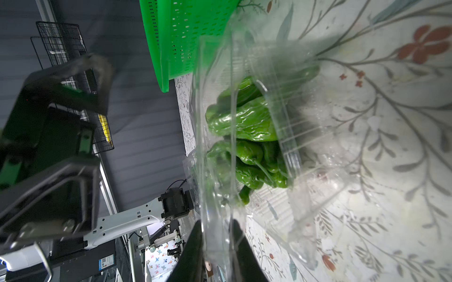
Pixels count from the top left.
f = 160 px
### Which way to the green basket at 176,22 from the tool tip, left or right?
left

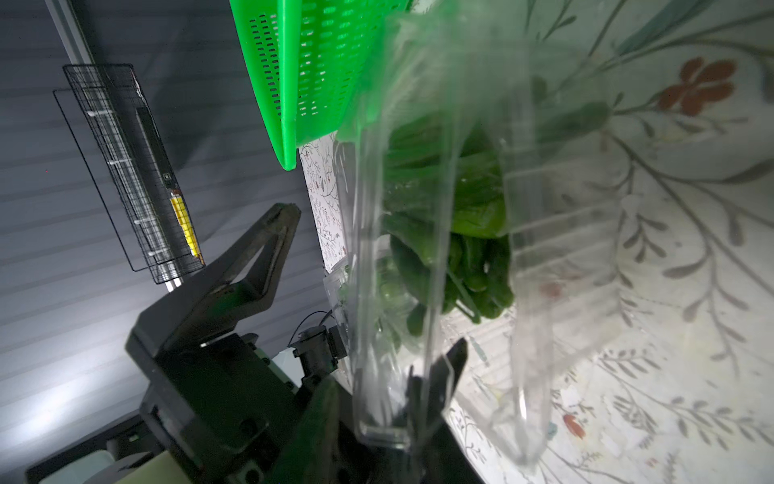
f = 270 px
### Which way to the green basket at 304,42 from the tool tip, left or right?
left

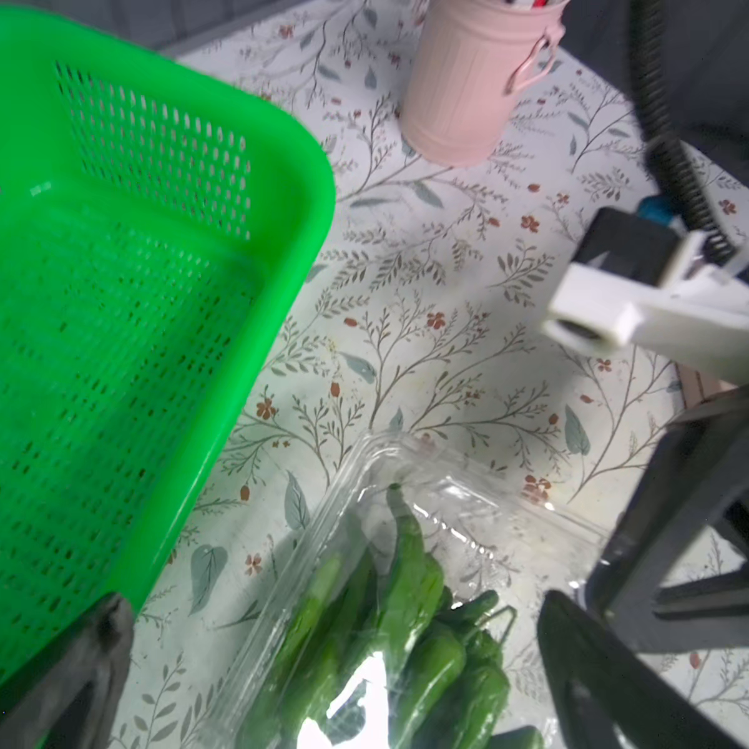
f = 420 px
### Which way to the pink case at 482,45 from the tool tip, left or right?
right

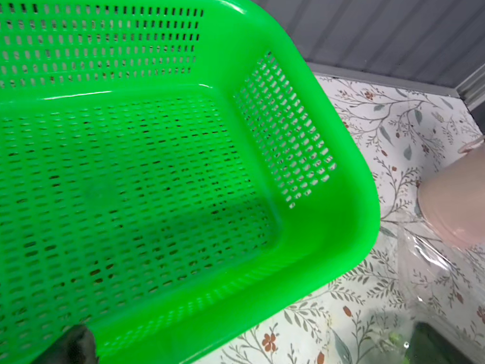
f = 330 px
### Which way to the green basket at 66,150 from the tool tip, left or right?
left

